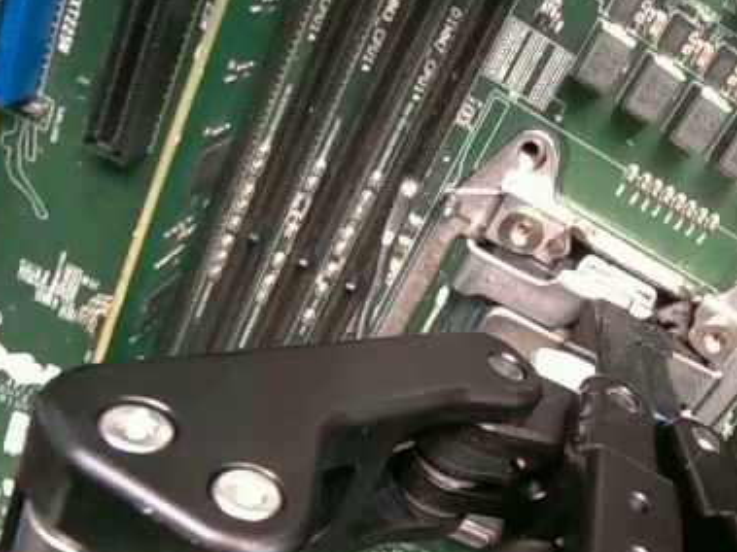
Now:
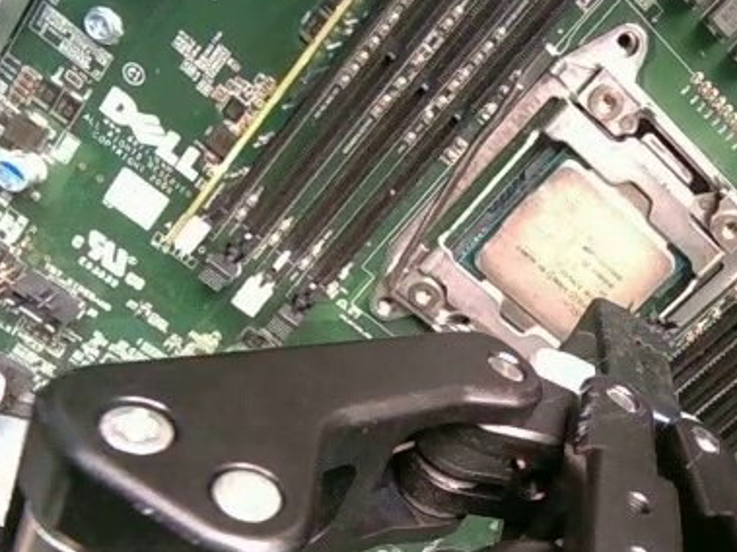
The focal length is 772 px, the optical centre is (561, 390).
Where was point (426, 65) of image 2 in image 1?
[298, 235]
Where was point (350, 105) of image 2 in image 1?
[228, 298]
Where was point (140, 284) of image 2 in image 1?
hidden
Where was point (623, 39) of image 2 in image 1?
[527, 148]
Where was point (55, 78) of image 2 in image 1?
out of view
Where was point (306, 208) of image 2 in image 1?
hidden
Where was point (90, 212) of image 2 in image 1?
out of view
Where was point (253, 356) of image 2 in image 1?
on the gripper
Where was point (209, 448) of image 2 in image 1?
on the gripper
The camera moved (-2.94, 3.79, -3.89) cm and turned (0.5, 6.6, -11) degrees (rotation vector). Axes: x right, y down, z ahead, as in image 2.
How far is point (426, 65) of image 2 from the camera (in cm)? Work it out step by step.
Same point in image 1: (298, 235)
Lens distortion: small
Corrected for the turn = (298, 235) rotated by (-0.5, -6.6, 11) degrees = (232, 177)
Parallax in x = 232 - 426 = -194 px
Pixels from centre = 232 - 561 = -329 px
Depth = (focal length * move right - pixels from centre * move ahead) / parallax = (772 * (-2.94) - (-329) * (-3.89)) / (-194) = (-2269.68 - 1279.81) / (-194) = -3549.49 / (-194) = 18.3 cm
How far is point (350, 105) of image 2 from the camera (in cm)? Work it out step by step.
Same point in image 1: (228, 298)
Lens distortion: small
Corrected for the turn = (228, 298) rotated by (-0.5, -6.6, 11) degrees = (143, 226)
Parallax in x = 143 - 350 = -207 px
Pixels from centre = 143 - 561 = -418 px
Depth = (focal length * move right - pixels from centre * move ahead) / parallax = (772 * (-2.94) - (-418) * (-3.89)) / (-207) = (-2269.68 - 1626.02) / (-207) = -3895.7 / (-207) = 18.8 cm
